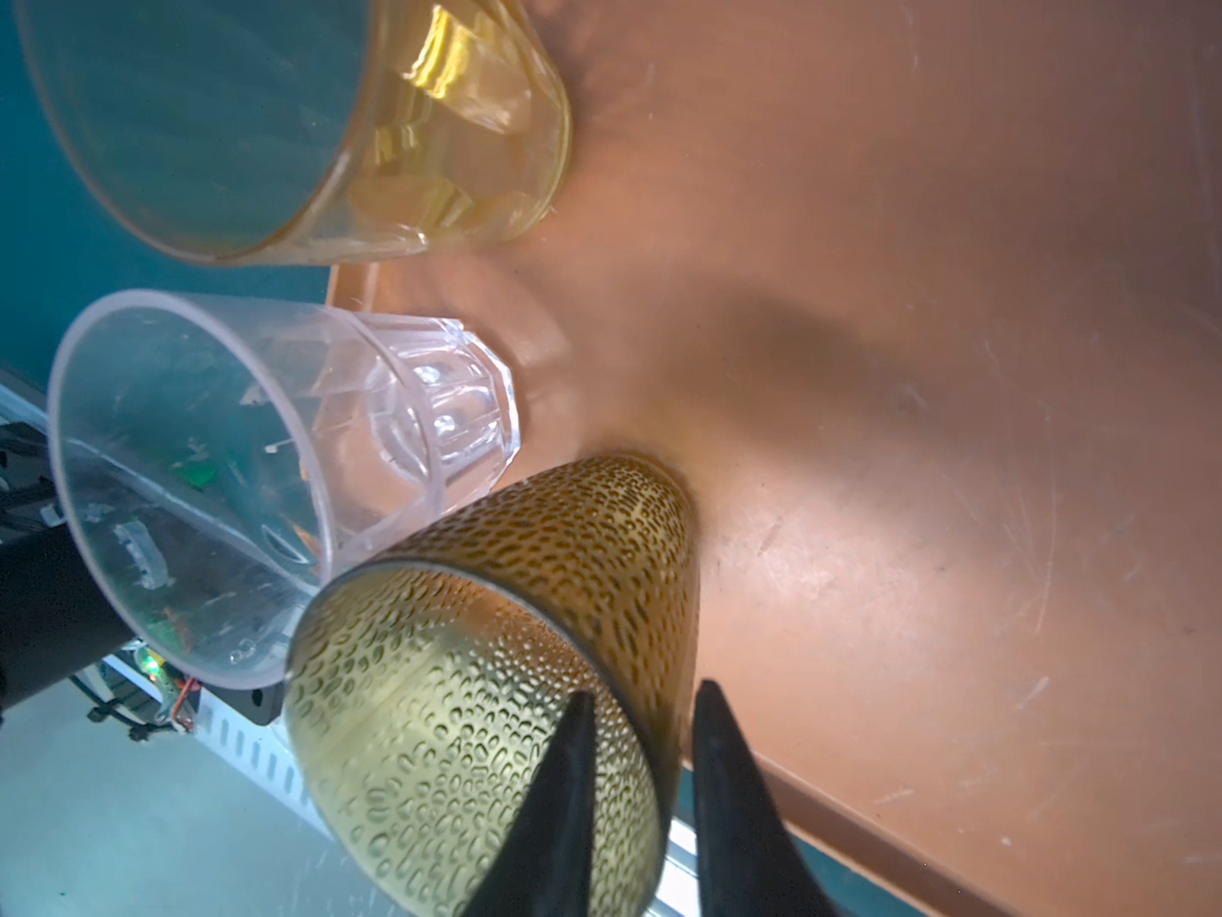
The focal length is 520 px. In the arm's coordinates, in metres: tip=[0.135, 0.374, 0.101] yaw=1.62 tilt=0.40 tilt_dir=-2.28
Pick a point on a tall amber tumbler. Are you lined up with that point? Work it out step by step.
Tall amber tumbler: pixel (538, 597)
Spot straight below the gripper: (699, 533)
Gap right in the image ≈ -0.011 m
Gap up in the image ≈ 0.026 m, ignoring height (the point only appears below the landing spot because of the viewpoint)
Image right, in the arm's axes = (cos(yaw), sin(yaw)) = (cos(1.62), sin(1.62)) = (-0.049, 0.999)
Image up, in the arm's axes = (-sin(yaw), cos(yaw)) = (-0.999, -0.049)
Move = gap right × image right + gap up × image up = -0.011 × (-0.049, 0.999) + 0.026 × (-0.999, -0.049) = (-0.025, -0.012) m
Target = tip + move = (0.135, 0.374) + (-0.025, -0.012) = (0.110, 0.362) m
Distance to move = √((-0.025)² + (-0.012)²) = 0.028 m
Lined up (within 0.02 m)? 0.028 ≥ 0.02, so no
